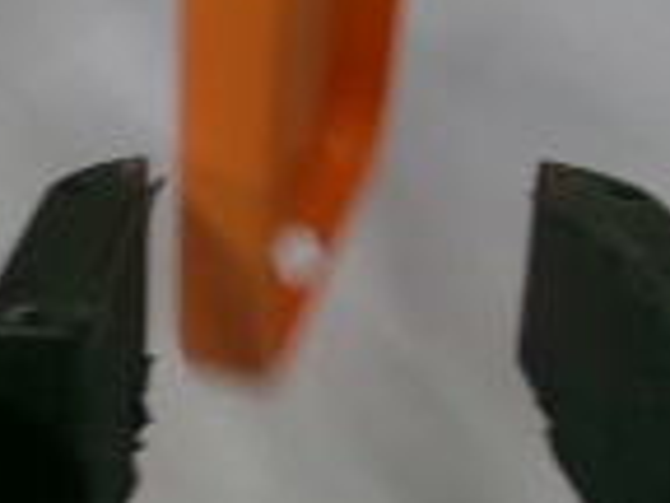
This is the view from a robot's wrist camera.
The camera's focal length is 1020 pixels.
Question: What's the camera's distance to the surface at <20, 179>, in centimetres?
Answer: 22.3 centimetres.

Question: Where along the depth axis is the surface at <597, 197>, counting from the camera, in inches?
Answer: 3.7 inches.

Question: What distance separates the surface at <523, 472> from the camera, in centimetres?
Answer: 18.0 centimetres.

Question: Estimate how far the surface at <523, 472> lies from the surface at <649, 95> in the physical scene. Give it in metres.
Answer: 0.097 metres.

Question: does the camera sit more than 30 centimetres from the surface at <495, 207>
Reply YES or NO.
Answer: NO.

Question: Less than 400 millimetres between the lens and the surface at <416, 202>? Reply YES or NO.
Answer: YES.

